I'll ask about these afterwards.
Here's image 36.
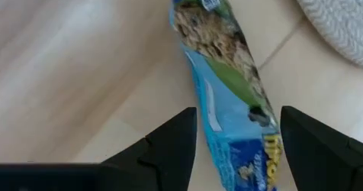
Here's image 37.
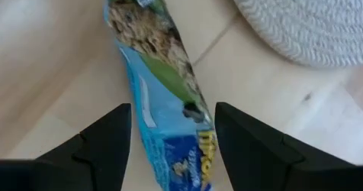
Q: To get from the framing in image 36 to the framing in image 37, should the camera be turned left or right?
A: Right
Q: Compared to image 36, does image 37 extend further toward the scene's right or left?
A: Right
